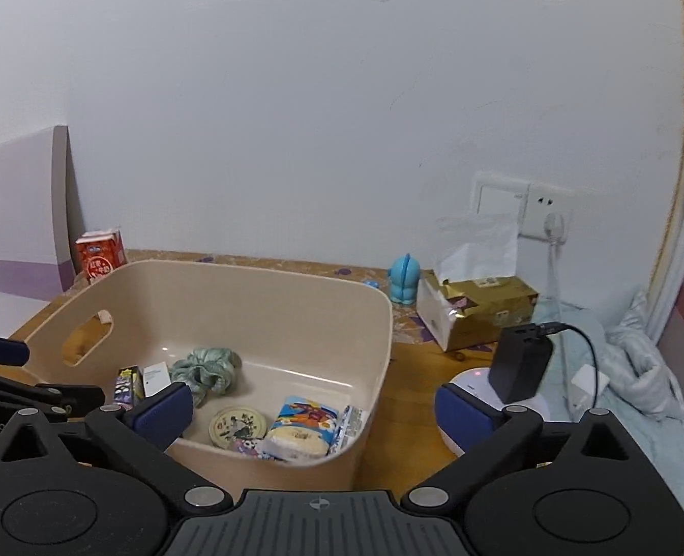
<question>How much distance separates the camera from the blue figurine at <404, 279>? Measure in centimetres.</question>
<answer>51.2cm.</answer>
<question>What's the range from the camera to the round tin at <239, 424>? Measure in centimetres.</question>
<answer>30.5cm.</answer>
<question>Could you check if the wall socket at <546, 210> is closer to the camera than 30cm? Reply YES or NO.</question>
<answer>NO.</answer>
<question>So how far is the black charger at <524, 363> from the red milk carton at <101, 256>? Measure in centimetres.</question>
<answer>49.7cm.</answer>
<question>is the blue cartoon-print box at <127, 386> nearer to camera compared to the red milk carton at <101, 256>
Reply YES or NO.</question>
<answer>YES.</answer>
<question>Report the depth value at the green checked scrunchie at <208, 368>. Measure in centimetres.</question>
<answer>35.1cm.</answer>
